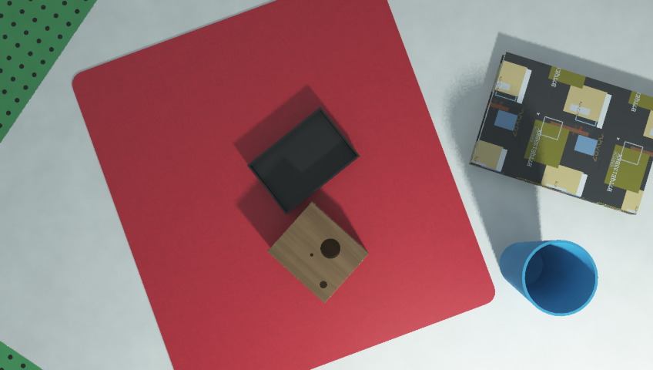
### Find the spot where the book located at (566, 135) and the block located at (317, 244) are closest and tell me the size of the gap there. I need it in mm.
~174 mm.

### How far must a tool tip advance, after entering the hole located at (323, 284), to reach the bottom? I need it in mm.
~6 mm.

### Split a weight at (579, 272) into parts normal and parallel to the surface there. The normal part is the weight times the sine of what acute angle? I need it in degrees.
~7 deg.

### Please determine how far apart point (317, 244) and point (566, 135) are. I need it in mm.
~347 mm.

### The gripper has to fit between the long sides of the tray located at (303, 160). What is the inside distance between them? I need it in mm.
~75 mm.

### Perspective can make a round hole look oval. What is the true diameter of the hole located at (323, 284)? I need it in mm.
~9 mm.

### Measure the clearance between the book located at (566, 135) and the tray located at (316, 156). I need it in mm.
~144 mm.

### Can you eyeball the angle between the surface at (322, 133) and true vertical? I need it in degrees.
~90 deg.

